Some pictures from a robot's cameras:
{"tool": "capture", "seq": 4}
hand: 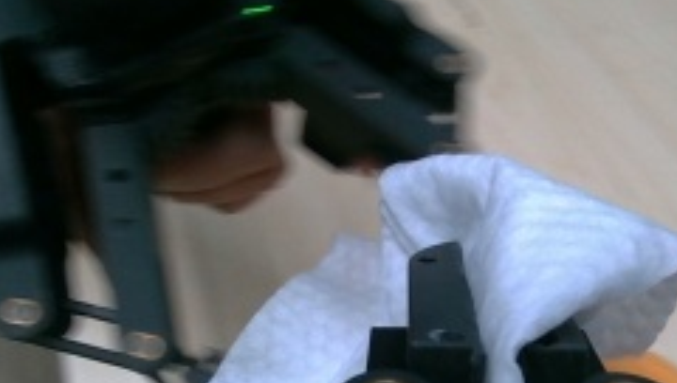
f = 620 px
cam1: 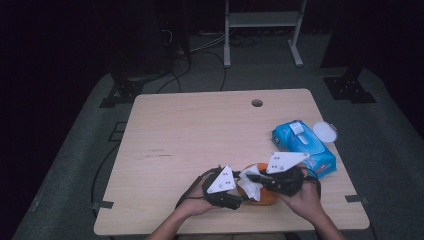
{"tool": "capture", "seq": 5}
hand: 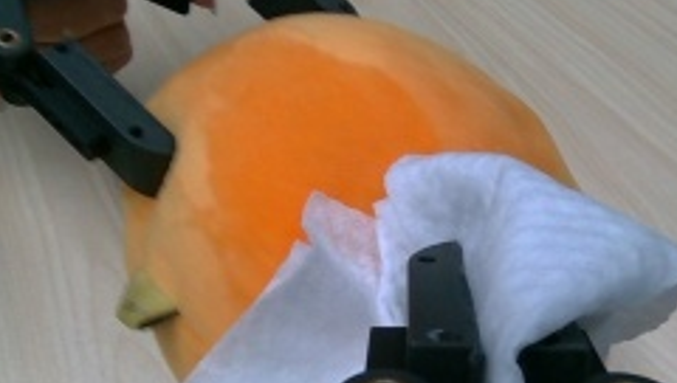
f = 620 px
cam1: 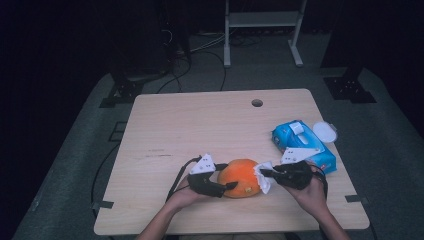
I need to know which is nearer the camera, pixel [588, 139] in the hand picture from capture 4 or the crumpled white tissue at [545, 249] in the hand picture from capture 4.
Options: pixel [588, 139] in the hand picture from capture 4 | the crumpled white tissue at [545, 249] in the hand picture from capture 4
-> the crumpled white tissue at [545, 249] in the hand picture from capture 4
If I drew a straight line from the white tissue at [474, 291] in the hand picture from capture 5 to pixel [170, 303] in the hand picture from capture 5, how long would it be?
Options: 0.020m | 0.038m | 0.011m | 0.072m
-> 0.072m
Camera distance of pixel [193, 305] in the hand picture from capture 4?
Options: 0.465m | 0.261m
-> 0.261m
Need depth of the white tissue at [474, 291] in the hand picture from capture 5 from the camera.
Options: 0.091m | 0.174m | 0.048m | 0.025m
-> 0.091m
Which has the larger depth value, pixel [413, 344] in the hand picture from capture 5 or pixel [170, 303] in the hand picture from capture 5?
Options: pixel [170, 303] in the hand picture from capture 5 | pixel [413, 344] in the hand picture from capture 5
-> pixel [170, 303] in the hand picture from capture 5
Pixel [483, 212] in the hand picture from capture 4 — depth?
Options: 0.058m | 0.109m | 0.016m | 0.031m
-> 0.109m
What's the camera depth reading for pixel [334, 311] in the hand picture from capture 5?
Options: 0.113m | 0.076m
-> 0.113m
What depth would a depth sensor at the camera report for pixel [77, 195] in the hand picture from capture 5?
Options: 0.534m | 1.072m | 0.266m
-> 0.266m
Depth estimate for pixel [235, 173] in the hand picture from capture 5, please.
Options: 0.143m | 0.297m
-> 0.143m
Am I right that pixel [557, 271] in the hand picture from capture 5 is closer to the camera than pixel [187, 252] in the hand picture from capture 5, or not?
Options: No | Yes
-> Yes
